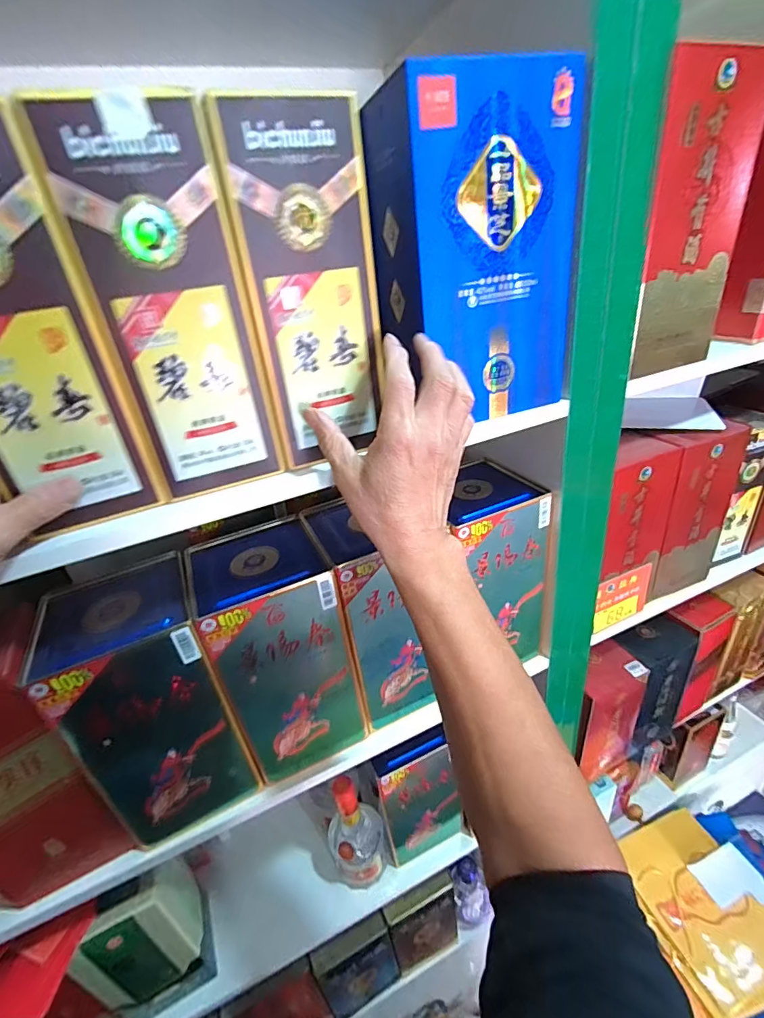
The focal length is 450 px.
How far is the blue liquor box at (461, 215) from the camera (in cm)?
43.1
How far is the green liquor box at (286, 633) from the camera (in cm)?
55.7
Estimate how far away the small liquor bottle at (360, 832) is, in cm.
75.5
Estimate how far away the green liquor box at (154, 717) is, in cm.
51.2
